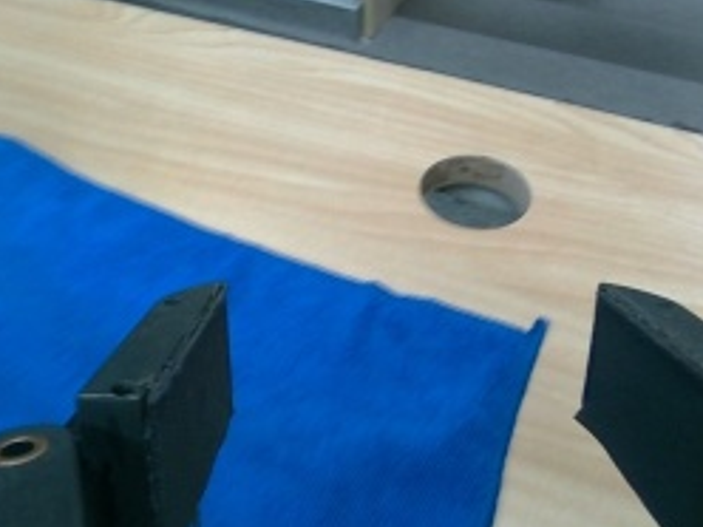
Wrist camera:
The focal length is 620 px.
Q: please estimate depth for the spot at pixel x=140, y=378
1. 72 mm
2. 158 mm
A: 1. 72 mm
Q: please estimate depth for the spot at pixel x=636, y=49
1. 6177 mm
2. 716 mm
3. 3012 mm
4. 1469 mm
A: 4. 1469 mm
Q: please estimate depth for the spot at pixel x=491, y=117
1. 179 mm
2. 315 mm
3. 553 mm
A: 2. 315 mm
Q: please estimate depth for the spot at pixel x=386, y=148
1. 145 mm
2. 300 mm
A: 2. 300 mm
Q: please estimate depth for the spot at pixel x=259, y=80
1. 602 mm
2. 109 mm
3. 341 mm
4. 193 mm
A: 3. 341 mm
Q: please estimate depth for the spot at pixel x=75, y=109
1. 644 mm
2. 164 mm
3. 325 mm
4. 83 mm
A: 3. 325 mm
